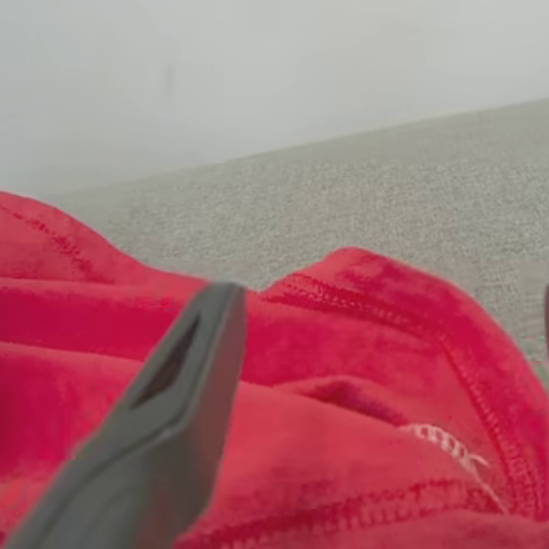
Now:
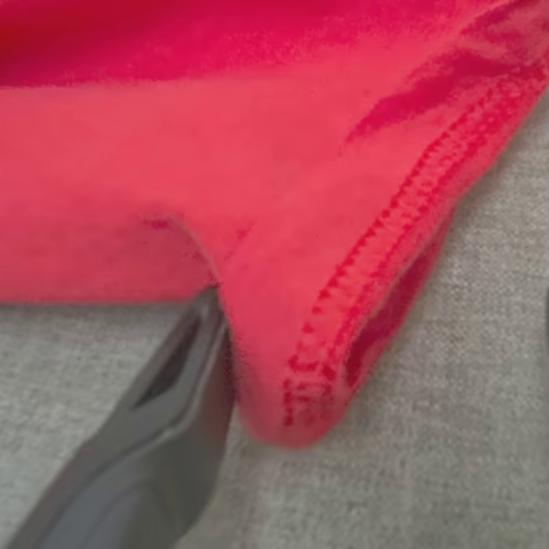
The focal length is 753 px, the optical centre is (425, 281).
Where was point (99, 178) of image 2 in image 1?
out of view
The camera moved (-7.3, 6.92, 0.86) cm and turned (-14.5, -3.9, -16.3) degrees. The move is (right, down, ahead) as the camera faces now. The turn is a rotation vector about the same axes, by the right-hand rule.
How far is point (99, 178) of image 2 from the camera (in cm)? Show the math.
Same point in image 1: out of view, so can't triangulate
Estimated depth ≈ 12.6 cm
